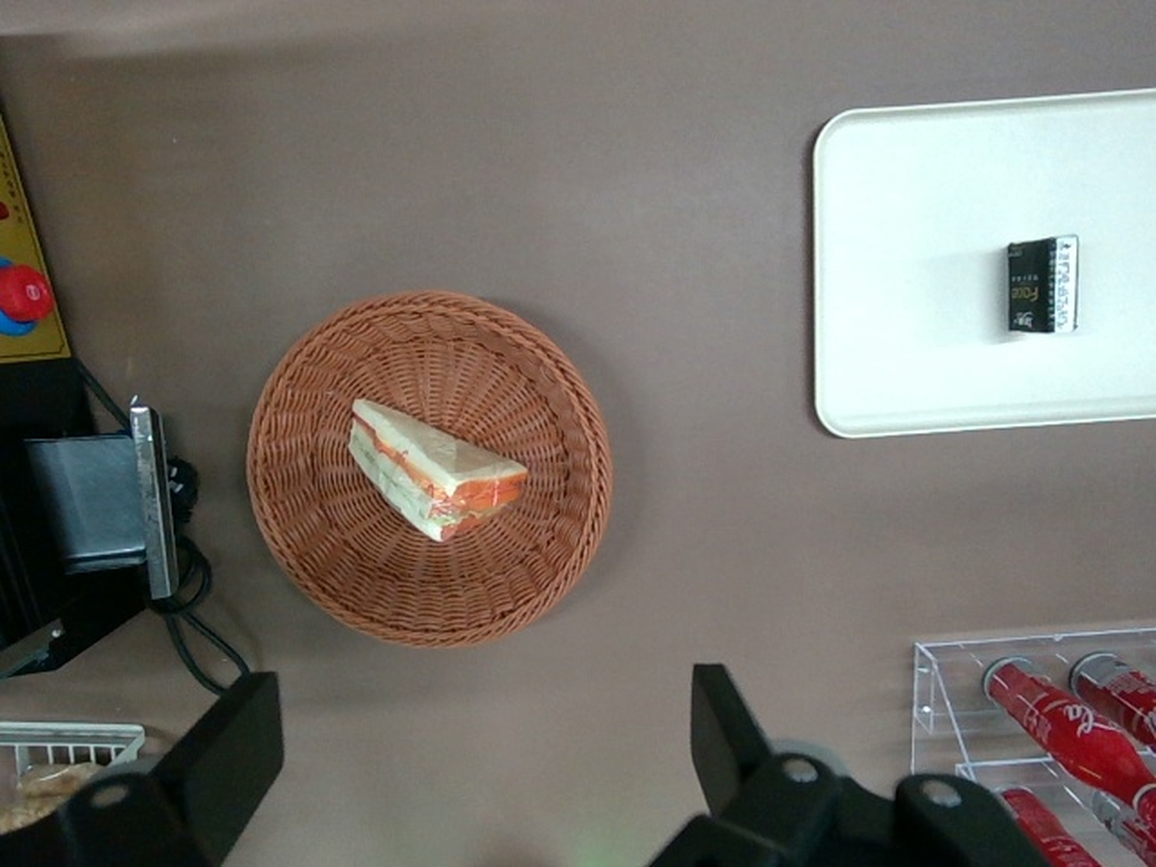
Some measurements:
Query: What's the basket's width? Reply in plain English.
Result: I'd say 29.3 cm.
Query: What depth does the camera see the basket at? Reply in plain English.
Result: 59.6 cm from the camera.
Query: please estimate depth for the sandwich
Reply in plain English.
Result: That's 49.8 cm.
